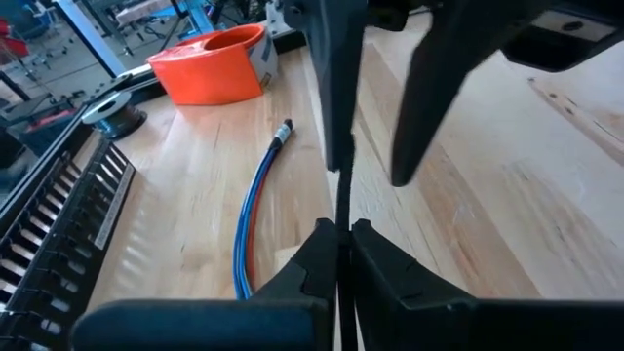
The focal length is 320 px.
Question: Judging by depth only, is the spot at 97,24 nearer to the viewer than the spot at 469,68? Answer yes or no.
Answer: no

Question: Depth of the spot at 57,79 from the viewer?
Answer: 3.611 m.

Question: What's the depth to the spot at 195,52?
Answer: It's about 0.370 m away.

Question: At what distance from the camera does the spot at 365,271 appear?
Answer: Roughly 0.079 m from the viewpoint.

